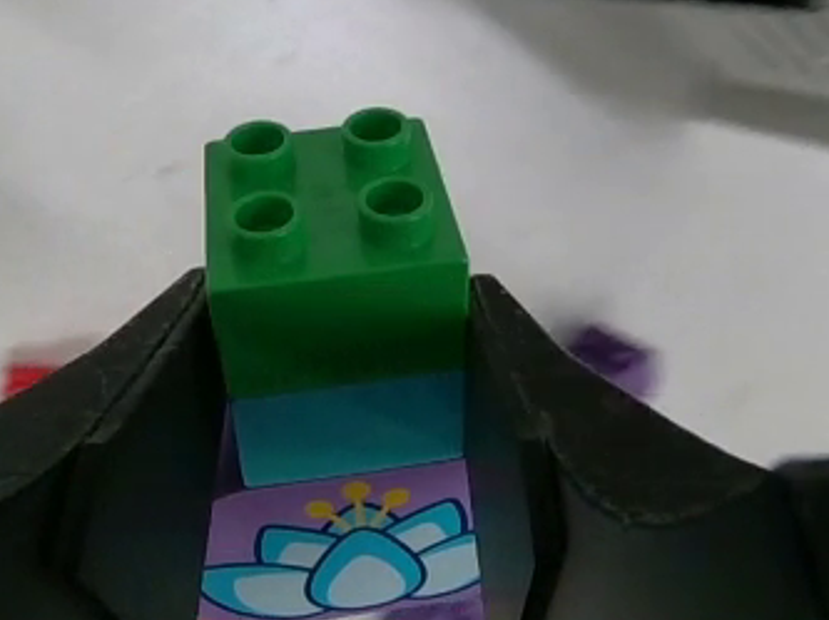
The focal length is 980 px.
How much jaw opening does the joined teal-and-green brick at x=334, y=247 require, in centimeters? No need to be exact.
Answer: about 3 centimeters
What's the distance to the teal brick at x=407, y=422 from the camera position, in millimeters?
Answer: about 134 millimeters
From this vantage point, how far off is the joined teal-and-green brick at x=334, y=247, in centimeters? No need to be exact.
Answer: about 12 centimeters
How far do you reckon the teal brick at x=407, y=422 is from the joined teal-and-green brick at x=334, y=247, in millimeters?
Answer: about 28 millimeters
